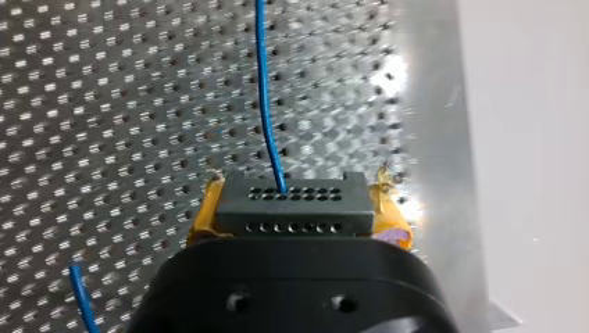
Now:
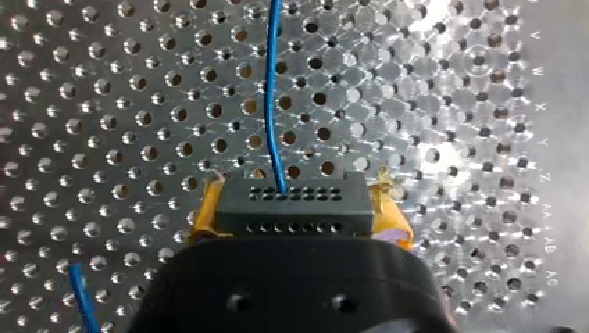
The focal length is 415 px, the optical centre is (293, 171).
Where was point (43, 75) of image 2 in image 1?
[55, 165]
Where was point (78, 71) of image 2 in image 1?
[81, 162]
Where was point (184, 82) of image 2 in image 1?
[160, 169]
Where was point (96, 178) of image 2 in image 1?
[91, 241]
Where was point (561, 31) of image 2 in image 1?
[428, 133]
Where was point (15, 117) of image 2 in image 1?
[31, 196]
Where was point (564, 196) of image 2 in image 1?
[437, 249]
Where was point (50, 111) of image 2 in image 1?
[58, 191]
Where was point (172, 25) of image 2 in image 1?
[153, 129]
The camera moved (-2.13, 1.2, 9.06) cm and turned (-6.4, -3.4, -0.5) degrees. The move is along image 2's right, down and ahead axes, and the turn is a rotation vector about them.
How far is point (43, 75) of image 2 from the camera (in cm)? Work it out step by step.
In image 1: (55, 165)
Lens distortion: small
With the camera's turn undone = (55, 165) rotated by (6.4, 3.4, 0.5) degrees = (85, 117)
Disparity in x = 85 - 43 = 42 px
Pixels from centre = 85 - 293 = -208 px
Depth = (focal length * move right - pixels from centre * move ahead) / disparity = (415 * (-2.13) - (-208) * 9.06) / 42 = (-883.95 - (-1884.48)) / 42 = 1000.53 / 42 = 23.8 cm
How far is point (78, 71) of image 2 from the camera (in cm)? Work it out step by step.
In image 1: (81, 162)
Lens distortion: small
With the camera's turn undone = (81, 162) rotated by (6.4, 3.4, 0.5) degrees = (110, 114)
Disparity in y = 114 - 71 = 43 px
Pixels from centre = 114 - 171 = -57 px
Depth = (focal length * move down - pixels from centre * move ahead) / disparity = (415 * 1.2 - (-57) * 9.06) / 43 = (498 - (-516.42)) / 43 = 1014.42 / 43 = 23.6 cm
